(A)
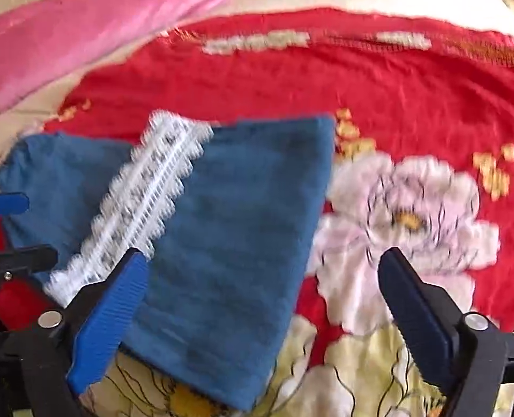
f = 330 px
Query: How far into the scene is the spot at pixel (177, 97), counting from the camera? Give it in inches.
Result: 16.2 inches
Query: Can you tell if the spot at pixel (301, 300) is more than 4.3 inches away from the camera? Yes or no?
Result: yes
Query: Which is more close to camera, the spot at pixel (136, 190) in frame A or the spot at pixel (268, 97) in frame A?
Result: the spot at pixel (136, 190) in frame A
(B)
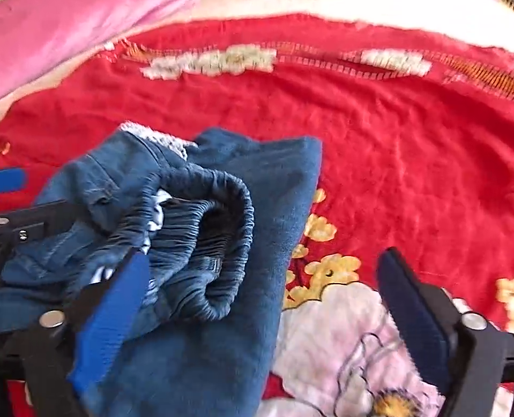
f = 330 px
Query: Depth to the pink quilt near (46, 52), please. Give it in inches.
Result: 22.8 inches
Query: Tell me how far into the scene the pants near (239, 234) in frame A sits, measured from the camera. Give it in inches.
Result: 8.9 inches
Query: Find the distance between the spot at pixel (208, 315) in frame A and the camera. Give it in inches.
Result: 7.7 inches
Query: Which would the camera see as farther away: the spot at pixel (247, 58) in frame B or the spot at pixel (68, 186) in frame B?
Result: the spot at pixel (247, 58) in frame B
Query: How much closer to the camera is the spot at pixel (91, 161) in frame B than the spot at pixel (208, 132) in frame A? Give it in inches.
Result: 2.7 inches
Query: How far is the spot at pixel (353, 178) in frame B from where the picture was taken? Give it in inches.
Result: 9.8 inches
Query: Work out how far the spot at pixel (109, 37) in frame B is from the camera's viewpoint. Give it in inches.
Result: 27.3 inches
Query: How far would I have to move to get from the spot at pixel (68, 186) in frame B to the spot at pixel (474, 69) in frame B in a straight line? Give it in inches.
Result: 19.2 inches
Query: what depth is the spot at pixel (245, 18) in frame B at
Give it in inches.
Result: 22.3 inches
